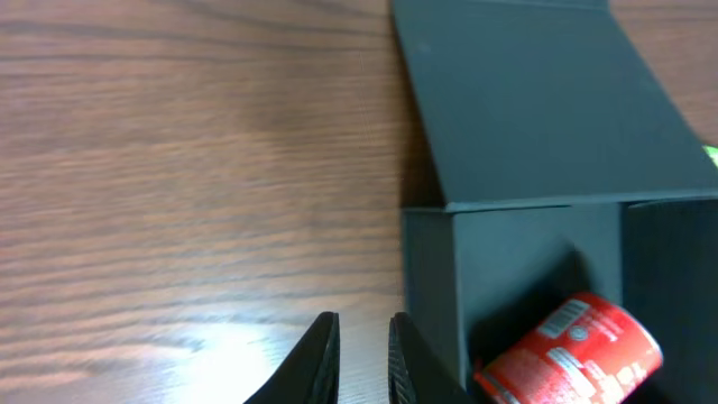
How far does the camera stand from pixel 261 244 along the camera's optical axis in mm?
255

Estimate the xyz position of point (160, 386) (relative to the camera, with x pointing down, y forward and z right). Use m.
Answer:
(0.123, 0.240, -0.134)

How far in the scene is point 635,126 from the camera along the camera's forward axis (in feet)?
0.791

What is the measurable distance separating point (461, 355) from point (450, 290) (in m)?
0.035

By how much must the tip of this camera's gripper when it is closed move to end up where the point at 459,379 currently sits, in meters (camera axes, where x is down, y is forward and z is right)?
(0.065, 0.107, 0.055)

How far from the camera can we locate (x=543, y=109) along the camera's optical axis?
0.240 meters

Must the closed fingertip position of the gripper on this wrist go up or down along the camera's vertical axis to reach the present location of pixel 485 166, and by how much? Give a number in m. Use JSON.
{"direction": "up", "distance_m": 0.055}

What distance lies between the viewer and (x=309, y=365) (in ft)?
0.214

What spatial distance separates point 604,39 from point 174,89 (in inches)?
12.75

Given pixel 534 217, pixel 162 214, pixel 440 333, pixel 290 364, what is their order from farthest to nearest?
pixel 534 217, pixel 162 214, pixel 440 333, pixel 290 364

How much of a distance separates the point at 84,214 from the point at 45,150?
0.046 metres

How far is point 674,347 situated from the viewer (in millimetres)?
276

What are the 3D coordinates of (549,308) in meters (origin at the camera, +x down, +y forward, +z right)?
(0.088, 0.300, 0.155)

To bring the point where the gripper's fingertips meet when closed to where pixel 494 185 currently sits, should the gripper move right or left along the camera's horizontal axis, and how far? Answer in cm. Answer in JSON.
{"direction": "right", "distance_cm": 7.7}

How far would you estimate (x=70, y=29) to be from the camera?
0.232m

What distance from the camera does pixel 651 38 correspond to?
329 millimetres

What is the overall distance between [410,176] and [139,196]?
0.188 metres

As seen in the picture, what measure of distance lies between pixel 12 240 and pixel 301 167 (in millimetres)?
183

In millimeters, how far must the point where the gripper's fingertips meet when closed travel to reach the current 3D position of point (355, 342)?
187

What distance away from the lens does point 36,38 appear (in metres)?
0.228

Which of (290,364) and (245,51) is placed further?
(245,51)

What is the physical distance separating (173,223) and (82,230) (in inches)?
2.14

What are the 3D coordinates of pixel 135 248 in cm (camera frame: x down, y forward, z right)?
(3.0, 23.8, -14.9)

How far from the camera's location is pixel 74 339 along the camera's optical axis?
9.04 inches

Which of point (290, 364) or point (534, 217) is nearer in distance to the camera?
point (290, 364)

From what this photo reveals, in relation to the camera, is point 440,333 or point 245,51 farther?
point 245,51

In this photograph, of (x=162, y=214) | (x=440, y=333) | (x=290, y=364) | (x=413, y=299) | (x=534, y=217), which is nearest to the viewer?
(x=290, y=364)
